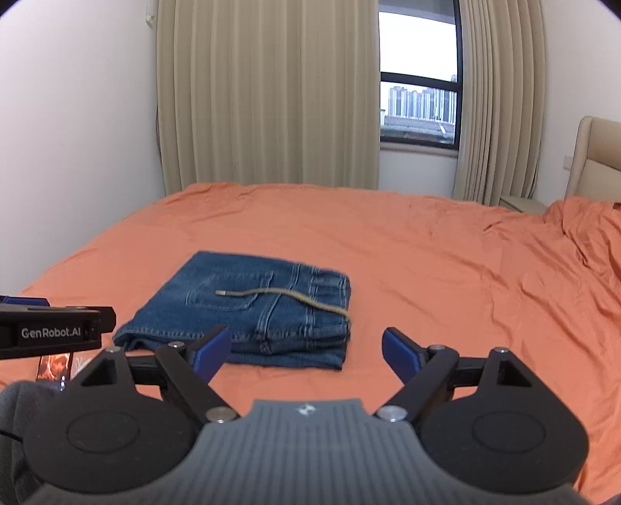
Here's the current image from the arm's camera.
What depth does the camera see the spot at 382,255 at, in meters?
0.629 meters

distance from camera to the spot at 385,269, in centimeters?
57.6 centimeters

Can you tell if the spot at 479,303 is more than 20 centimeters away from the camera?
yes

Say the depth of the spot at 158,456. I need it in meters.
0.040 meters

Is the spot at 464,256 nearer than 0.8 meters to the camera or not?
yes

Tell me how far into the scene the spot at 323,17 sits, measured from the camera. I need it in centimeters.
106.5 centimeters

